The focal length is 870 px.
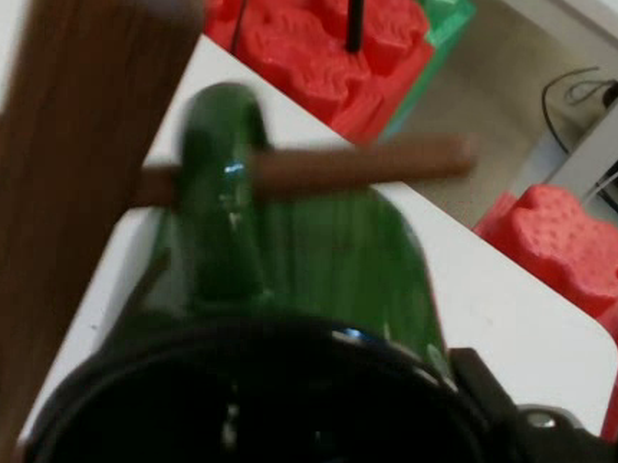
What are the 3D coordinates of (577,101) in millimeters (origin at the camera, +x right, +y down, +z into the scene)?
(619, -301, 2046)

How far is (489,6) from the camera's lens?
218.8cm

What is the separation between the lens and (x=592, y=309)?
0.760 metres

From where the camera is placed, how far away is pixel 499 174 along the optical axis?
1713 millimetres

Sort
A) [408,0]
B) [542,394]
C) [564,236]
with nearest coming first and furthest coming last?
[542,394], [564,236], [408,0]

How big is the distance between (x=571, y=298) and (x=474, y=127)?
3.536 feet

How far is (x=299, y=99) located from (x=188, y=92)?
176mm

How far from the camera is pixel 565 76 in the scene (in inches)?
82.95

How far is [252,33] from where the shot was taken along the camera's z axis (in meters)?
0.795

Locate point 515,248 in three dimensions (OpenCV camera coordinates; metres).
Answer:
(0.179, 0.015, 0.762)

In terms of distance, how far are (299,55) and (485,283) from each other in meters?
0.300

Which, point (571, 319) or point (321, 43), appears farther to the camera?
point (321, 43)

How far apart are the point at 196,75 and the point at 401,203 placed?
0.179 meters

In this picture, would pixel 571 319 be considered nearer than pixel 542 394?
No

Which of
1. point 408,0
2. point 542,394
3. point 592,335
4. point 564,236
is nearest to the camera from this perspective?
point 542,394

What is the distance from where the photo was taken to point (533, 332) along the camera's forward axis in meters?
0.614

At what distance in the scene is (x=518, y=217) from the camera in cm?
77.1

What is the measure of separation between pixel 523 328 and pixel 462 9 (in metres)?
0.560

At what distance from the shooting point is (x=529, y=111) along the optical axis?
6.320ft

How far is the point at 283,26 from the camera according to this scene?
0.826 meters

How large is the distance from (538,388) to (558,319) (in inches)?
2.94

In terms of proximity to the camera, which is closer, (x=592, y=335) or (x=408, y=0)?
(x=592, y=335)

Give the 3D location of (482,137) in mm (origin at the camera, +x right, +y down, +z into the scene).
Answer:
(350, -191, 1776)
